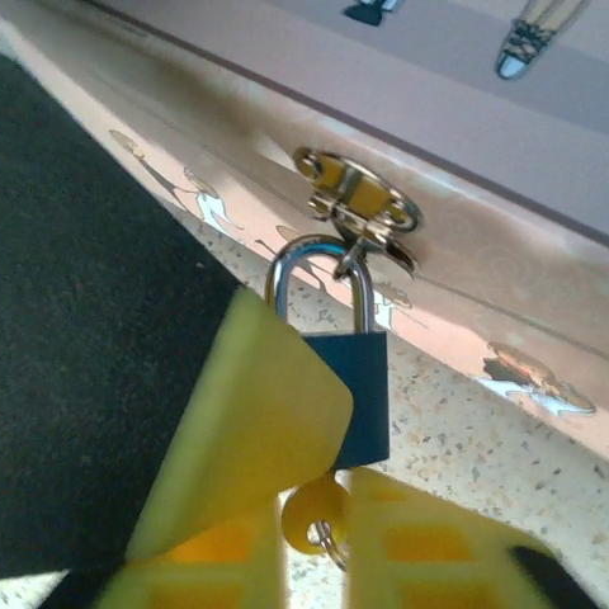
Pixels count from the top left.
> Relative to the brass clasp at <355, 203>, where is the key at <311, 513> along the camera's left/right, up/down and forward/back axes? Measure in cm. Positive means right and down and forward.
(-1, 5, 1)
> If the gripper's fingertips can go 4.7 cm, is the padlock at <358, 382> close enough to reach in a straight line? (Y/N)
Y.
